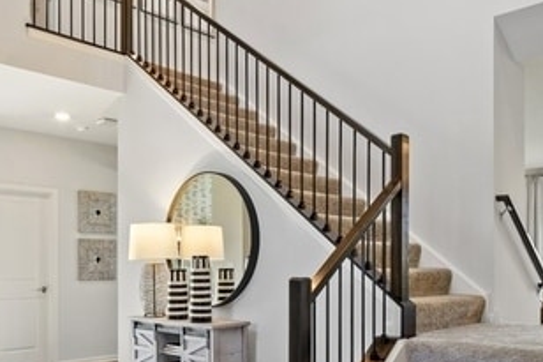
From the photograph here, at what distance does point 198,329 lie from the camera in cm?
398

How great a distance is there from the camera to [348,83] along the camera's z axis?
5253 mm

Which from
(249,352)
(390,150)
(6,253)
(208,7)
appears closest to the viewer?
(390,150)

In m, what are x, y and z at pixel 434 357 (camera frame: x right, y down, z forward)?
(0.88, 0.96, 3.13)

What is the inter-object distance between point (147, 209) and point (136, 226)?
668mm

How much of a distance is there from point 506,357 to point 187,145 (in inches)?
116

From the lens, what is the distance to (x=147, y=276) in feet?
15.8

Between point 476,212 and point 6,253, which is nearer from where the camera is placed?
point 476,212

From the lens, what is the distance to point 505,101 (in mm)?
4440

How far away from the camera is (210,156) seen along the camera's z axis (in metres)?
4.66

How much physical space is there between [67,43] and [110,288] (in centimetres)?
329

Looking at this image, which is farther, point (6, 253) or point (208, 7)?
point (208, 7)

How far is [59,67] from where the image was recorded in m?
5.04

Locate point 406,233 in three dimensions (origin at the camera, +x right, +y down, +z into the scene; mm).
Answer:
(780, 313, 3428)

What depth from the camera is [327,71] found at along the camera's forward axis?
5.46 metres

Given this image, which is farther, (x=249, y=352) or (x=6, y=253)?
(x=6, y=253)

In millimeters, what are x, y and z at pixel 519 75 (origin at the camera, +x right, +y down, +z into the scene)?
(1919, -804, 4721)

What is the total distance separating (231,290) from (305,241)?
0.78 metres

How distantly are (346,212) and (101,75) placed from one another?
98.7 inches

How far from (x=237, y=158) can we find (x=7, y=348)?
12.6ft

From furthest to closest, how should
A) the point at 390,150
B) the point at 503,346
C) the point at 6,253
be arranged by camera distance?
the point at 6,253, the point at 390,150, the point at 503,346

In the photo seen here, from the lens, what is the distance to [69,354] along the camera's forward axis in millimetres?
6800

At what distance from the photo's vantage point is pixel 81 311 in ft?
22.9
